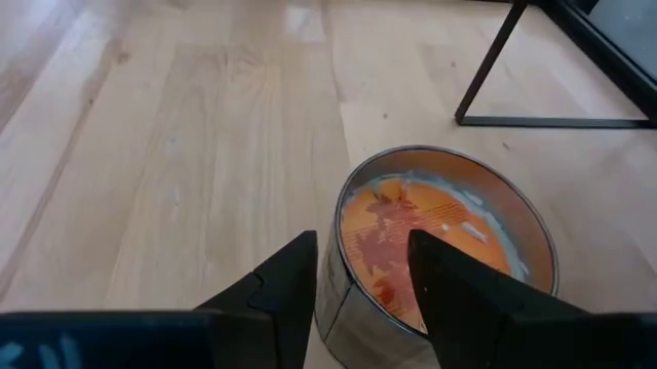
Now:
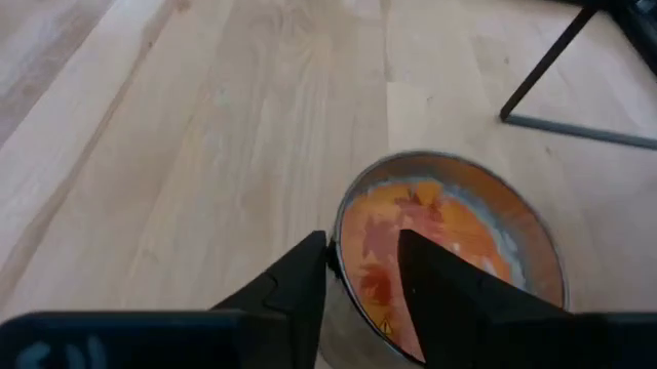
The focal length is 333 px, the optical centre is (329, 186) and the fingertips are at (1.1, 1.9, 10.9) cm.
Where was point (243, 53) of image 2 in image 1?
[190, 97]
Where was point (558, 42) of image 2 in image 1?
[497, 39]
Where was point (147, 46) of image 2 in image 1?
[88, 103]
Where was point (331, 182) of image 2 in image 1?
[297, 218]
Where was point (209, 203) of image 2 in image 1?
[172, 259]
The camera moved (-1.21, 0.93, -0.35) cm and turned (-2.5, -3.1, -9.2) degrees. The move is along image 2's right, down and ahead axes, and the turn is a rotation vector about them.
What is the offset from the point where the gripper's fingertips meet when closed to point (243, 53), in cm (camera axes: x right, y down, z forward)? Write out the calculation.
Match in image 1: (190, 97)
Lens distortion: small
Corrected for the turn = (190, 97) rotated by (2.5, 3.1, 9.2) degrees = (226, 64)
Shift in x = 226 - 243 = -17 px
Pixels from centre = 226 - 329 = -103 px
Depth = (focal length × move right - pixels from centre × move ahead) / shift = (333 × (-1.21) - (-103) × (-0.35)) / (-17) = (-402.93 - 36.05) / (-17) = -438.98 / (-17) = 25.8 cm
Right of the camera = (x - centre x) × depth / focal length = (243 - 329) × 25.8 / 333 = -6.7 cm
Down from the camera = (y - centre y) × depth / focal length = (53 - 186) × 25.8 / 333 = -10.3 cm
From the fingertips = (right, down, depth) - fingertips = (-6.7, -10.3, 25.8) - (1.1, 1.9, 10.9) = (-7.8, -12.2, 14.9) cm
Between the fingers? no
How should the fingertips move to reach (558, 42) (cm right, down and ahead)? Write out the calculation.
Match in image 1: (497, 39)
Lens distortion: small, but the point shifts too little to triangulate reliably
Estimated depth ≈ 22.0 cm
Right of the camera ≈ 15.4 cm
Down from the camera ≈ -9.7 cm
From the fingertips = (right, down, depth) - fingertips = (15.4, -9.7, 22.0) - (1.1, 1.9, 10.9) = (14.3, -11.6, 11.1) cm
Between the fingers? no
